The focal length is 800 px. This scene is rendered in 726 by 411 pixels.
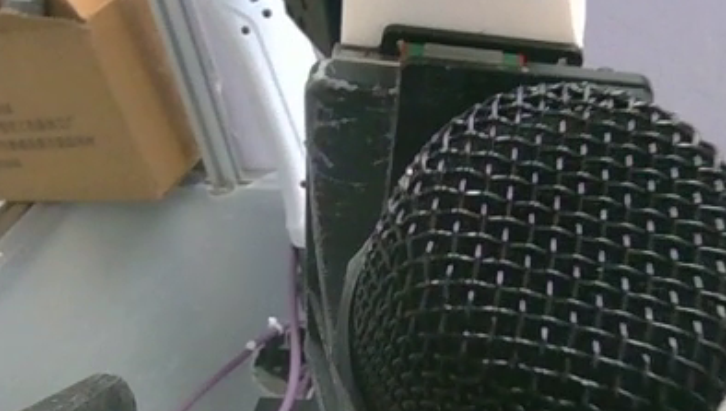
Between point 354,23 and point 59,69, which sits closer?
point 354,23

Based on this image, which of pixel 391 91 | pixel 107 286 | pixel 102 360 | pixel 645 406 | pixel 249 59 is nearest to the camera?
pixel 645 406

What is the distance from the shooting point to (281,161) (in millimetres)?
569

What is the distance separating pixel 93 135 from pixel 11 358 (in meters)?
0.266

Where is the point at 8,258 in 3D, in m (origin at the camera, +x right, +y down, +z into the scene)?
(-0.399, 0.062, 0.908)

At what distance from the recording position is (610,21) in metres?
0.754

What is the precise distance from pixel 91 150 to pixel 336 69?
0.787m

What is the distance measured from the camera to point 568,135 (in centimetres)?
8.3

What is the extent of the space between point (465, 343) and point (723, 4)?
72.9 cm

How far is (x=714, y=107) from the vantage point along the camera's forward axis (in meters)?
0.766

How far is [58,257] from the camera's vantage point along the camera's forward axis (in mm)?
890

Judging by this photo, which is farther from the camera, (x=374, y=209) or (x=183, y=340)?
(x=183, y=340)

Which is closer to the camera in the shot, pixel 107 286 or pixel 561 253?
pixel 561 253

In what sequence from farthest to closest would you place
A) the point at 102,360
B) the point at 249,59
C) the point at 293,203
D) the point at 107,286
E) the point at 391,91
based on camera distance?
the point at 107,286
the point at 102,360
the point at 293,203
the point at 249,59
the point at 391,91

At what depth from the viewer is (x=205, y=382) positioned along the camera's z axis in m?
0.687

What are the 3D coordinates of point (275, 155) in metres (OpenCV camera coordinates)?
(-0.061, -0.033, 0.569)

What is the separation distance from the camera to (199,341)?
28.86 inches

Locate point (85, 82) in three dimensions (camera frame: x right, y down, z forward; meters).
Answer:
(-0.288, -0.126, 0.856)

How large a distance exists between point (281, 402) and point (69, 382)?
0.690 ft

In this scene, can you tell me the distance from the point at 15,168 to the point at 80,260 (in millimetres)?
176

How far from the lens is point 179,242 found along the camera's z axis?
2.878ft

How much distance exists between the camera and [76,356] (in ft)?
2.448

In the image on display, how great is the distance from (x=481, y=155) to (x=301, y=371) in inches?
23.78
